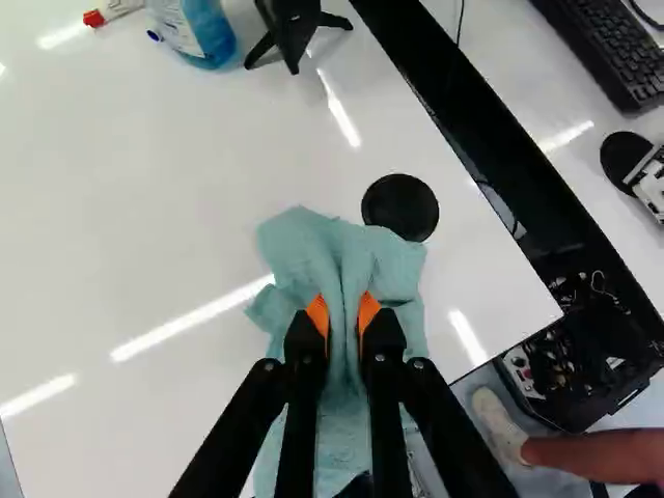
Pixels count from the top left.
What's the as-the-crow-flies distance from the surface at (571, 93) to the surface at (558, 77)? Spell it out. Twenty-eight millimetres.
What's the as-the-crow-flies distance from the surface at (371, 38) to the surface at (217, 304)? Spell it out. Three hundred ninety-six millimetres.
What's the as-the-crow-flies distance from the surface at (508, 427) to the surface at (600, 161)? Spell it out. Nine hundred fifty-eight millimetres.
Work out how far the surface at (600, 161) is from the camera's viewpoint. Spell it out. Two hundred ninety-three millimetres.
I want to know how far the surface at (558, 77) is from the camera. Spell it out. Three hundred fourteen millimetres.
Can you tell me which is farther away, the surface at (508, 427) or the surface at (555, 149)? The surface at (508, 427).
The surface at (571, 93) farther than the surface at (217, 304) by? Spell it out. Forty-two millimetres.
